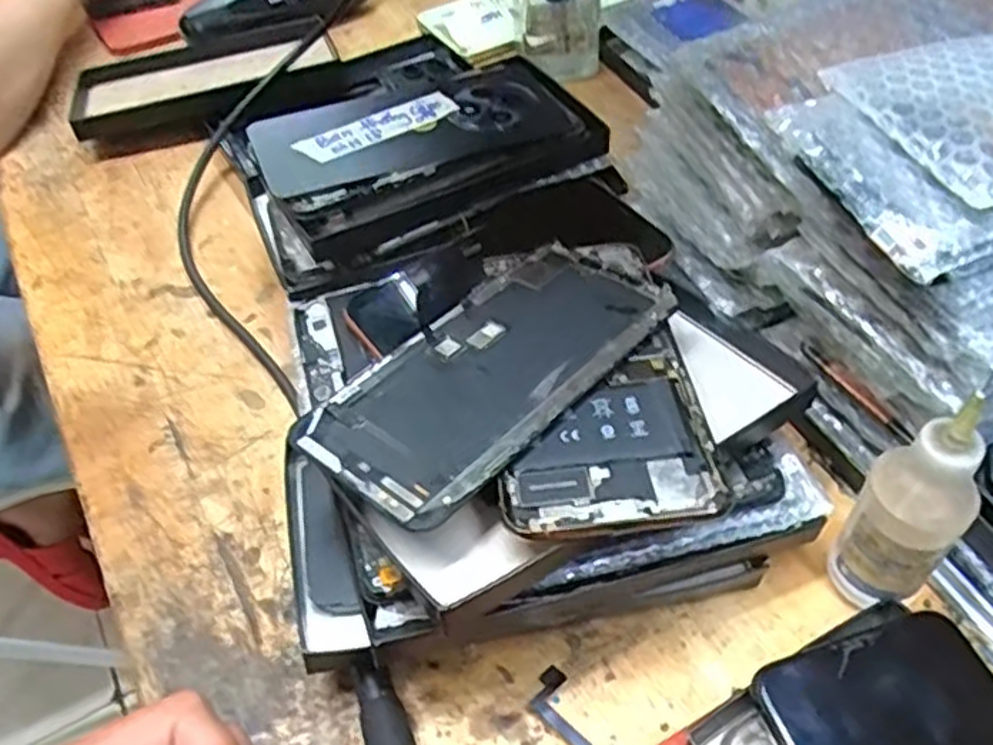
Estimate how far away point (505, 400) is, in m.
0.321
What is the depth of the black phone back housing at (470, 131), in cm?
44.4
